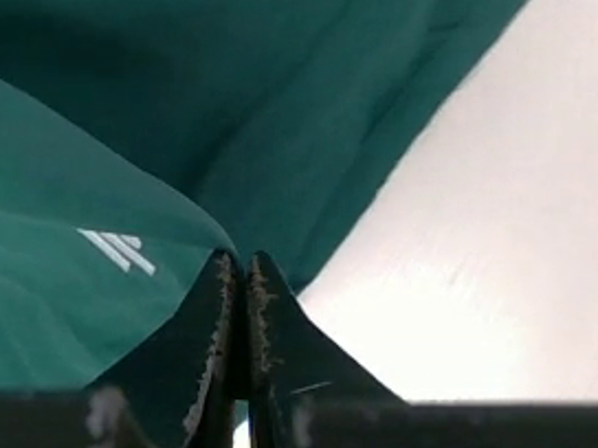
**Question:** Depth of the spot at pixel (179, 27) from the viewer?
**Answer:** approx. 36.9 cm

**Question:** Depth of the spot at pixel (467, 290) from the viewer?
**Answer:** approx. 40.4 cm

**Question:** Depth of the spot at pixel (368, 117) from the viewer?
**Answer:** approx. 37.9 cm

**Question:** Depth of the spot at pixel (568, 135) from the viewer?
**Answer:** approx. 39.8 cm

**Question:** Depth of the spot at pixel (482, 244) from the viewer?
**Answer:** approx. 40.3 cm

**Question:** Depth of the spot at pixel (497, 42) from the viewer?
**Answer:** approx. 39.2 cm

